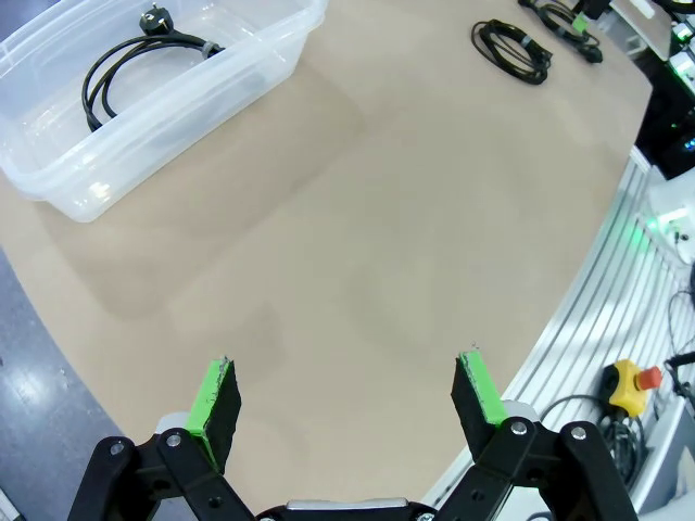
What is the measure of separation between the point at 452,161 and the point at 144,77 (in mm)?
366

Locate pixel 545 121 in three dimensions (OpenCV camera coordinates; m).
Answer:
(0.295, -0.216, 0.504)

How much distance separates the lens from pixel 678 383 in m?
0.61

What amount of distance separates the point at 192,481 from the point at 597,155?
0.66 metres

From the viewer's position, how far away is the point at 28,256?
0.948 feet

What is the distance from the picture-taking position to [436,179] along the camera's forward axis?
41.6 centimetres

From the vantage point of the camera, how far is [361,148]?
406mm

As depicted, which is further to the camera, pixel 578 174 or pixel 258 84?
pixel 578 174

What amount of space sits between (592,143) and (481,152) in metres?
0.25

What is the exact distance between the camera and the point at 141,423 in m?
0.28

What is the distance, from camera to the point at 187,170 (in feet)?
1.16

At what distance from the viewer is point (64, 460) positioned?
893 millimetres

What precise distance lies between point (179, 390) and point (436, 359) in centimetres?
22.9

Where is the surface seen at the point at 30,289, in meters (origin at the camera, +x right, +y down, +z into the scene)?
(-0.294, 0.021, 0.282)

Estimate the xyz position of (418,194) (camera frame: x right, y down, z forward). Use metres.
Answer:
(0.076, -0.075, 0.404)

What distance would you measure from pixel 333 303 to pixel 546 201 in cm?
30.8

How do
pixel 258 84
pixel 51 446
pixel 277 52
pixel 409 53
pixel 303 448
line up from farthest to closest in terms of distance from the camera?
pixel 51 446, pixel 409 53, pixel 258 84, pixel 277 52, pixel 303 448

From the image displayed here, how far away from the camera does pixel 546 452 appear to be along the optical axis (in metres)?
0.09

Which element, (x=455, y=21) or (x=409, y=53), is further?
(x=455, y=21)

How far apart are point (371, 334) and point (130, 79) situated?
1.246ft

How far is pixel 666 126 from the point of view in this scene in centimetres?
137.5

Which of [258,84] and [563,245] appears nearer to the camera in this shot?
[258,84]

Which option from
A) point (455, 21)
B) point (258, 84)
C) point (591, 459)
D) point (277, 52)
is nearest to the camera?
point (591, 459)
